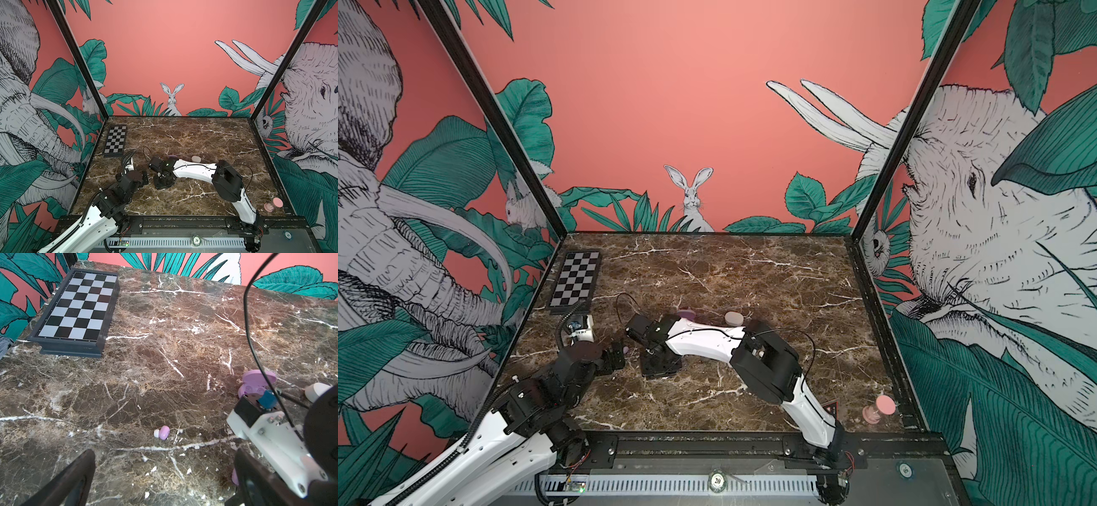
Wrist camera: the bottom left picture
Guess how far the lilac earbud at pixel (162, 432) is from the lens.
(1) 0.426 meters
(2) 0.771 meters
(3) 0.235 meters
3

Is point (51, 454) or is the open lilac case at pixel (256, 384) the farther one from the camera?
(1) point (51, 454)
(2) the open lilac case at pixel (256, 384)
2

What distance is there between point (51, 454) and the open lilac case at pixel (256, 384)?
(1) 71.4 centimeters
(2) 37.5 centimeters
2

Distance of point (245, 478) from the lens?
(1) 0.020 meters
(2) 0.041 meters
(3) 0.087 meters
3

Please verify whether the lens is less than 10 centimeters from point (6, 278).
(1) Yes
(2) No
2

